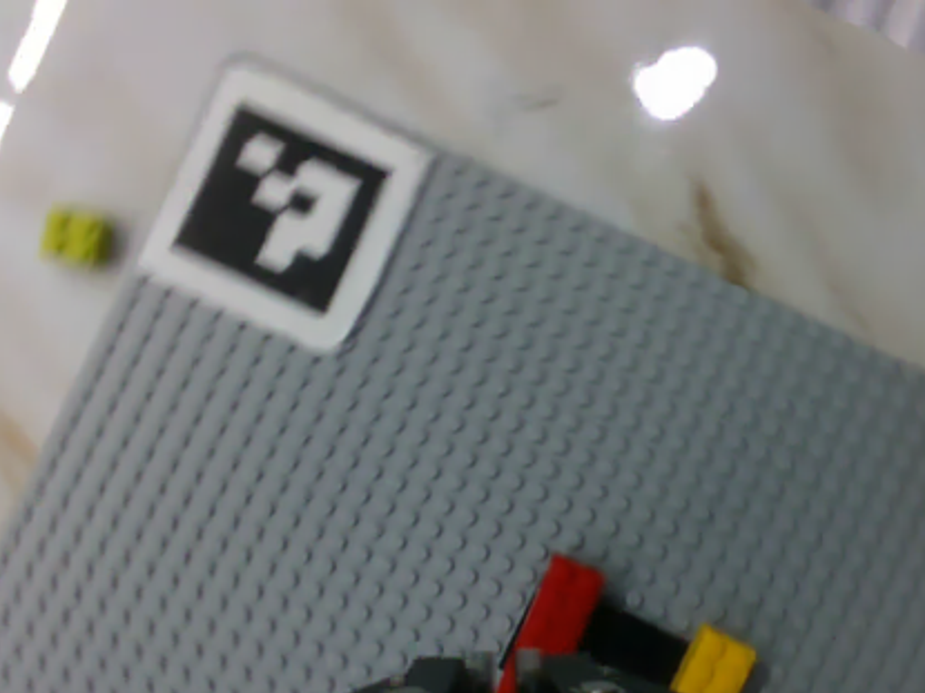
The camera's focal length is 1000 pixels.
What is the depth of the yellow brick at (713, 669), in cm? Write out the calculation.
Actual size ≈ 1.8 cm
Opposite edges: (685, 655), (743, 684)
Apparent size = √((743 - 685)² + (684 - 655)²) = 65 px
Depth = focal length × actual size / apparent size = 1000 × 1.8 / 65 = 27.7 cm
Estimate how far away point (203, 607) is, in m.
0.30
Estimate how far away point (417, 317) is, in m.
0.30
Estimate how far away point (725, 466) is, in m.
0.30
